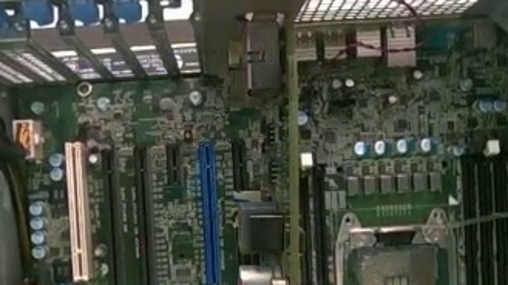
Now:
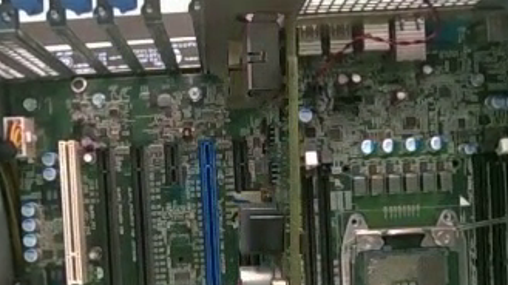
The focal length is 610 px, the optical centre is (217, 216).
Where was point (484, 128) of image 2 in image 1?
[472, 130]
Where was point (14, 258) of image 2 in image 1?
[23, 254]
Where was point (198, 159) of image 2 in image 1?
[198, 160]
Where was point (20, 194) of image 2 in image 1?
[28, 194]
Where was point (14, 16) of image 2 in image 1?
[26, 26]
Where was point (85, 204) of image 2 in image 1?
[91, 203]
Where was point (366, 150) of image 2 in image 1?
[359, 151]
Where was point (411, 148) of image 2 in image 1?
[402, 150]
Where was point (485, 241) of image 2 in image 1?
[473, 238]
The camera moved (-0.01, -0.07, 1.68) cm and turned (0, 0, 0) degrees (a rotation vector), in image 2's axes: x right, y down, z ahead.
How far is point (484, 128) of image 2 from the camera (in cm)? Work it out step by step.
In image 1: (472, 130)
Lens distortion: small
With the camera's turn undone = (472, 130) rotated by (0, 0, 0) degrees = (472, 130)
Parallax in x = 472 - 484 = -12 px
Pixels from centre = 472 - 217 = 255 px
Depth = (focal length × move right - pixels from centre × move ahead) / parallax = (610 × (-0.01) - 255 × 1.68) / (-12) = (-6.1 - 428.4) / (-12) = -434.5 / (-12) = 36.2 cm
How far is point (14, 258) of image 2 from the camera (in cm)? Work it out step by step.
In image 1: (23, 254)
Lens distortion: small
With the camera's turn undone = (23, 254) rotated by (0, 0, 0) degrees = (23, 254)
Parallax in x = 23 - 14 = 9 px, too small to triangulate
Depth by eye ≈ 36.8 cm
